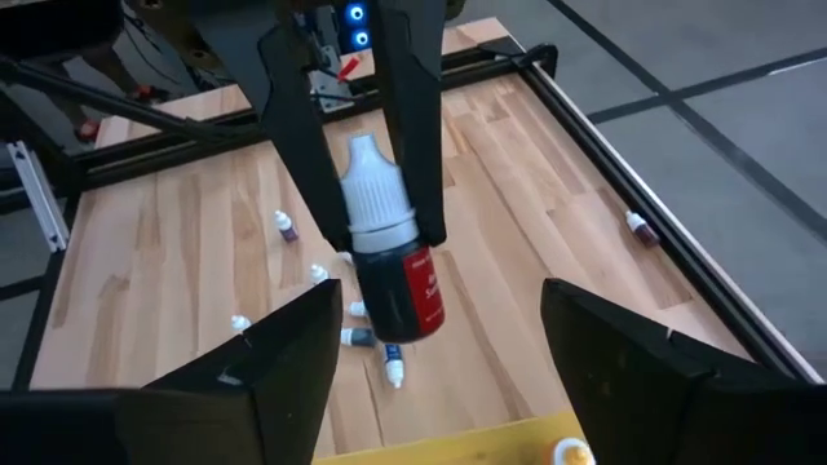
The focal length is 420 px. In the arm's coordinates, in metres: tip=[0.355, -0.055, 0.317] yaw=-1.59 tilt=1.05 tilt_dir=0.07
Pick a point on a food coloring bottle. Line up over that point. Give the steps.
Food coloring bottle: pixel (393, 258)
Where the gripper would land: (451, 300)
Error right in the image ≈ -0.011 m
Error up in the image ≈ -0.002 m
Image right, in the arm's axes = (cos(yaw), sin(yaw)) = (cos(-1.59), sin(-1.59)) = (-0.019, -1.000)
Image up, in the arm's axes = (-sin(yaw), cos(yaw)) = (1.000, -0.019)
Move = error right * image right + error up * image up = -0.011 * (-0.019, -1.000) + (-0.002) * (1.000, -0.019) = (-0.002, 0.011) m
Goal = tip + move = (0.355, -0.055) + (-0.002, 0.011) = (0.353, -0.044) m
Length of the move = sqrt((-0.002)^2 + 0.011^2) = 0.011 m
Lined up before moving (within 0.02 m)? 0.011 < 0.02, so yes
